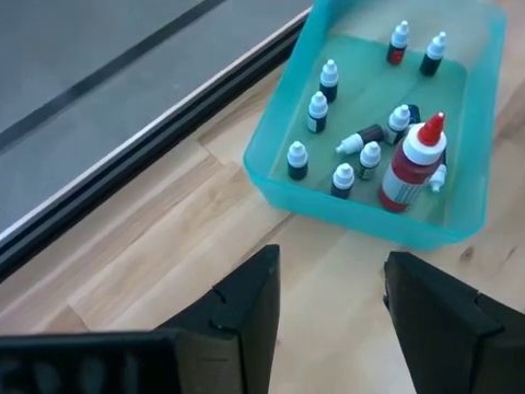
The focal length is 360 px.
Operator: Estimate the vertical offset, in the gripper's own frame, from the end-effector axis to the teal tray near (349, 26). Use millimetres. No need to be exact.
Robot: 106 mm up
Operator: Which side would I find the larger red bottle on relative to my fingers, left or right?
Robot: right
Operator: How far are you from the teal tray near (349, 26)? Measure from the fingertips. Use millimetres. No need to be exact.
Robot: 385 mm
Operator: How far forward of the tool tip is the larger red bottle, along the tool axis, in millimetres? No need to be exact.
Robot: 153 mm
